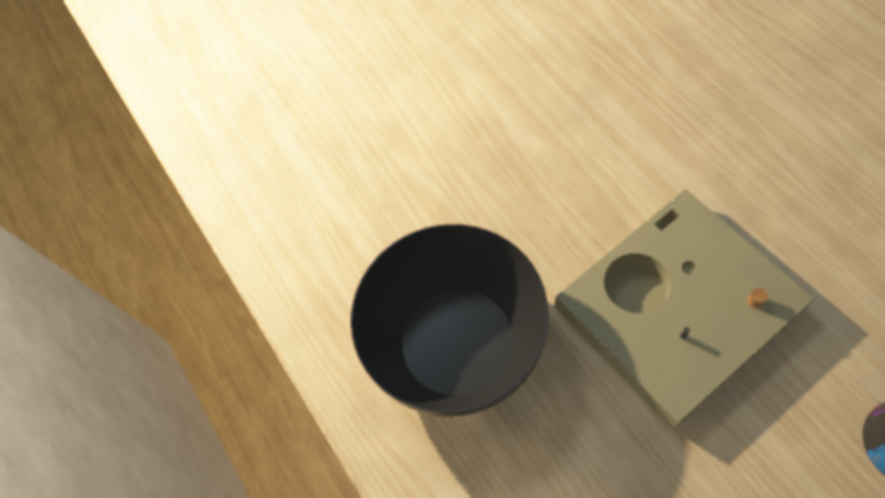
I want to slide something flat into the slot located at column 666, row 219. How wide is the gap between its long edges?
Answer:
about 7 mm
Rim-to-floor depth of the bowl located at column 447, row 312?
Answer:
about 56 mm
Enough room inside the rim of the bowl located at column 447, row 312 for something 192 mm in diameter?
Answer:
no
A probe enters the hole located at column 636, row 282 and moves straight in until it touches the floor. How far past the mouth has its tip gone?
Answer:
about 19 mm
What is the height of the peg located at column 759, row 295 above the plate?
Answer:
about 11 mm
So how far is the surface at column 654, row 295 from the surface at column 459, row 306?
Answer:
about 132 mm
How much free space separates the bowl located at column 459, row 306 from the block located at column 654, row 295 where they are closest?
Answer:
about 17 mm
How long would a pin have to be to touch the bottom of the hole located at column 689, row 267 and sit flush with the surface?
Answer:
about 4 mm
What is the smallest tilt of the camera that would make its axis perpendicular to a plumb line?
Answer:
about 64 deg
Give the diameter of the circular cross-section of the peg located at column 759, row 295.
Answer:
about 10 mm
